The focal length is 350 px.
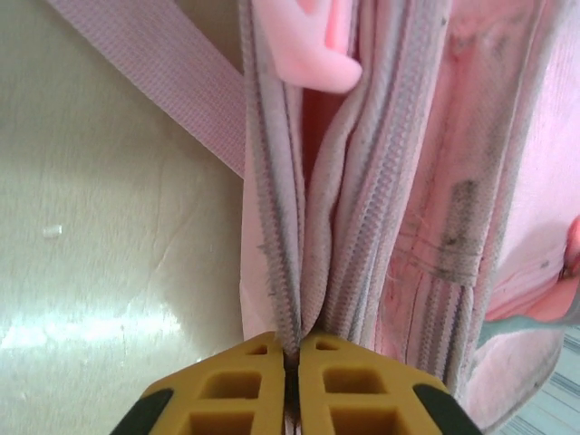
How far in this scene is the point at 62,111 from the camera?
0.10m

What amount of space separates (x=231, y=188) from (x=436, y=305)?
92mm

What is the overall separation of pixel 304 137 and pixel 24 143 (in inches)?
3.06

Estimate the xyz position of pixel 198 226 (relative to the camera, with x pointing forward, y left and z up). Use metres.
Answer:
(0.138, 0.034, -0.004)

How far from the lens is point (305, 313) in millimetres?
81

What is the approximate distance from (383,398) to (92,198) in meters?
0.10

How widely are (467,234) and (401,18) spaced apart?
0.08 metres

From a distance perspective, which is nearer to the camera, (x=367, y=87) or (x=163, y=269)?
(x=367, y=87)

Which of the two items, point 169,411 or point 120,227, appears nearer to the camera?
point 169,411

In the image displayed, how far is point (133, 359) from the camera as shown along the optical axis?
14.1cm

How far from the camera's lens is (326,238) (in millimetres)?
80

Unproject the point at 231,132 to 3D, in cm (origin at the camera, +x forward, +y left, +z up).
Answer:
(13.2, 2.1, 3.1)

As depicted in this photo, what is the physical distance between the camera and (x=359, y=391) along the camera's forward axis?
7.3 cm

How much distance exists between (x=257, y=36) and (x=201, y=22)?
57mm

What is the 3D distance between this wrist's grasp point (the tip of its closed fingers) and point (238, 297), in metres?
0.07

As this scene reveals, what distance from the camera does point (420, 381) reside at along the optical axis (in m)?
0.06

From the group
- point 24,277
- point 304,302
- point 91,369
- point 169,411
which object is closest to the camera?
point 169,411

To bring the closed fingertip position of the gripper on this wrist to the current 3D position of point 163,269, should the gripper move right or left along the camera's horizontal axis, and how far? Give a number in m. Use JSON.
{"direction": "left", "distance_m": 0.048}

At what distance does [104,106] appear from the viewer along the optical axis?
0.10m

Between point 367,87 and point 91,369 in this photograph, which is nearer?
point 367,87

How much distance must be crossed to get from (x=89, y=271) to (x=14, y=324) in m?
0.03

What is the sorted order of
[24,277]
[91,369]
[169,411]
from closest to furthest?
[169,411] → [24,277] → [91,369]

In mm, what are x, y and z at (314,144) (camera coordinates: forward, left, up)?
(80, -6, 16)

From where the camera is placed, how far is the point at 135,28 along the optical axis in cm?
10.3

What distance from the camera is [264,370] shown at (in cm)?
7.1

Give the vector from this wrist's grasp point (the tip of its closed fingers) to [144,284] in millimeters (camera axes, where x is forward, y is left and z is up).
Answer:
(39, 54, 8)

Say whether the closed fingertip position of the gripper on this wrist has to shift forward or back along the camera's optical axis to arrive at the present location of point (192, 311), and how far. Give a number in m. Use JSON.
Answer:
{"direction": "forward", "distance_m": 0.057}
